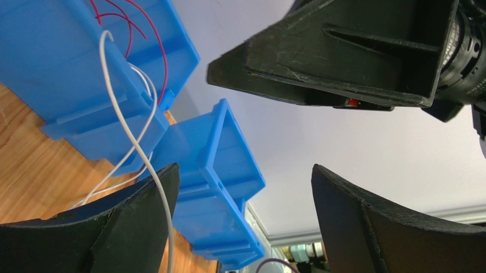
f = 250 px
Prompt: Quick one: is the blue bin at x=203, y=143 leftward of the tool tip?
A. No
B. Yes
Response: B. Yes

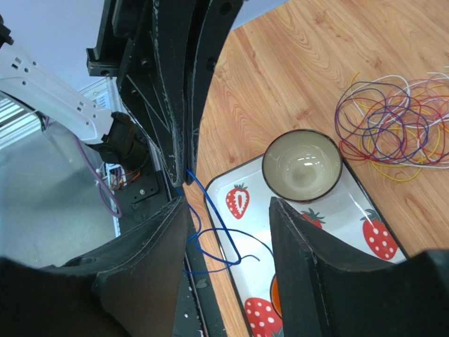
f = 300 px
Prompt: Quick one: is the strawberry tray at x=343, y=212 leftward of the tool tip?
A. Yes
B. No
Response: B. No

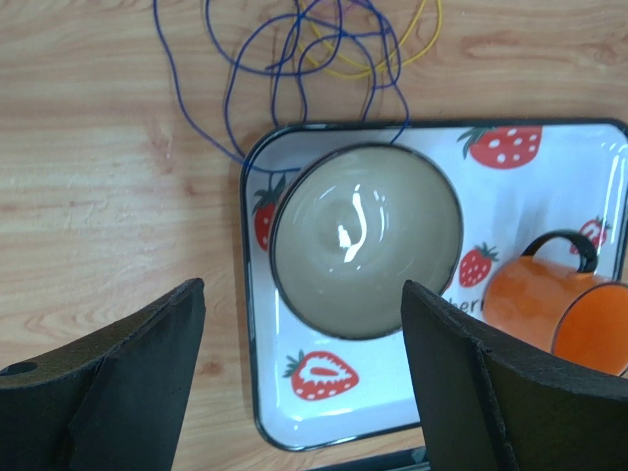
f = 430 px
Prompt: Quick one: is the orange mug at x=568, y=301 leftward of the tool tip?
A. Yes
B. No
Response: B. No

